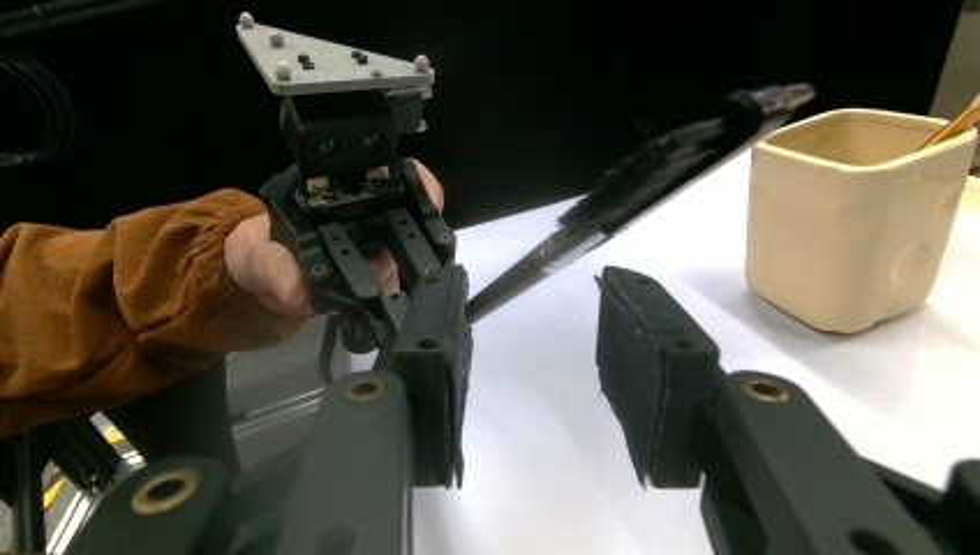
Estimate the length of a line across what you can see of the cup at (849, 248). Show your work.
True span ≈ 13.8 cm
Opposite edges: (838, 331), (869, 109)
Span in the image = sqrt((869 - 838)^2 + (331 - 109)^2) = 224 px
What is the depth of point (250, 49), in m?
0.20
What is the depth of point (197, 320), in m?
0.30
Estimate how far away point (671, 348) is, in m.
0.07
